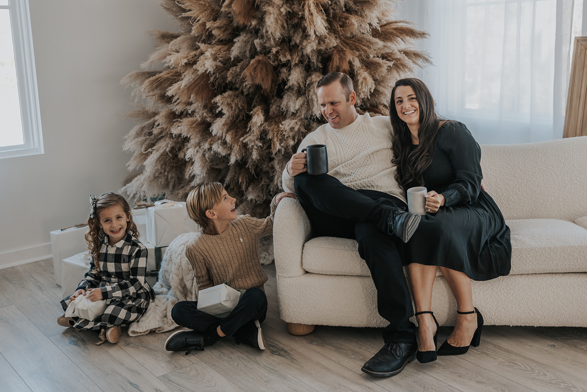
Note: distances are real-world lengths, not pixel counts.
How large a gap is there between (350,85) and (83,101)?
1.80 m

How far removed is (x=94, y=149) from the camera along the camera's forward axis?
10.3 feet

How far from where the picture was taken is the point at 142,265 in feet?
6.78

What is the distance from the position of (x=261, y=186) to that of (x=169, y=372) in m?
1.27

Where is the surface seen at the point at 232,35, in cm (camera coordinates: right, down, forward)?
(-33, -87, 272)

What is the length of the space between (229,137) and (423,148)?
1.07m

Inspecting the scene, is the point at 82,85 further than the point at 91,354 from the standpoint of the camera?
Yes

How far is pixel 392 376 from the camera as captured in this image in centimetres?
160

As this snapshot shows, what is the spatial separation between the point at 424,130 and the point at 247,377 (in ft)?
3.60

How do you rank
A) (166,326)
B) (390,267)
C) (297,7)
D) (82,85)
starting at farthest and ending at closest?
(82,85)
(297,7)
(166,326)
(390,267)

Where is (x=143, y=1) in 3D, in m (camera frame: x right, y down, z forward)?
(-0.95, -1.24, 3.21)

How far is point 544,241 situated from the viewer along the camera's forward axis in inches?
67.9

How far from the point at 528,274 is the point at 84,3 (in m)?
2.79

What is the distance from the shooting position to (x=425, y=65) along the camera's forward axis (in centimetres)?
331

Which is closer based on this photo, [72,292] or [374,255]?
[374,255]

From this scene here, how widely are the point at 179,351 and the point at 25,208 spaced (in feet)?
5.40

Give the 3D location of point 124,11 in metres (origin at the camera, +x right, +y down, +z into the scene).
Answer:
(-1.05, -1.15, 3.15)

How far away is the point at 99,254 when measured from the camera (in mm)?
2068

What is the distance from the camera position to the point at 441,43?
3303 mm

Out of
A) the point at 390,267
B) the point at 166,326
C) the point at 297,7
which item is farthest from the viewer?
the point at 297,7

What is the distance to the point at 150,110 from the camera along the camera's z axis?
3016mm

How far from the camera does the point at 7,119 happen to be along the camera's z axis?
2.94 metres

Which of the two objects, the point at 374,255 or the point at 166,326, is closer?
the point at 374,255
